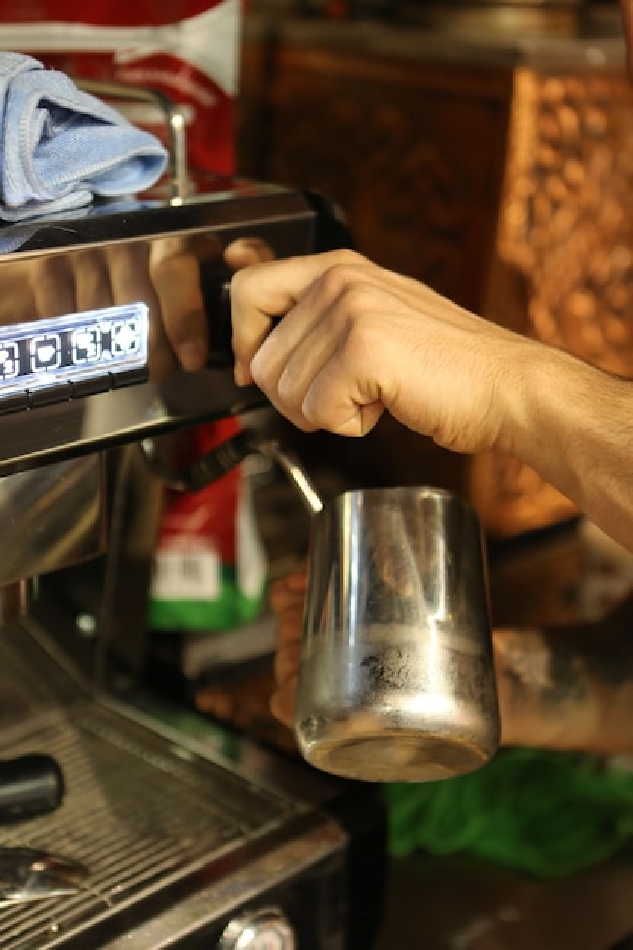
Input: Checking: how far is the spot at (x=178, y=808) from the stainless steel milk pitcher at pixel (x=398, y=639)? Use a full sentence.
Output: The distance of the spot at (x=178, y=808) from the stainless steel milk pitcher at pixel (x=398, y=639) is about 0.199 meters.
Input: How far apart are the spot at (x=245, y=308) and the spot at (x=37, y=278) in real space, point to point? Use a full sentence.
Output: Measured point to point, the spot at (x=245, y=308) and the spot at (x=37, y=278) are 0.097 meters apart.
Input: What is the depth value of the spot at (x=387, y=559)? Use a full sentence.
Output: The distance from the camera to the spot at (x=387, y=559) is 0.777 meters.
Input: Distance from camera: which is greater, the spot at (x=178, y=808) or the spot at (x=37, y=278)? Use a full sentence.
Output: Given the spot at (x=178, y=808) and the spot at (x=37, y=278), the farther one from the lens is the spot at (x=178, y=808).
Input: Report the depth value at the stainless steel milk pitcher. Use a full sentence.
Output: In this image, the depth of the stainless steel milk pitcher is roughly 0.763 meters.
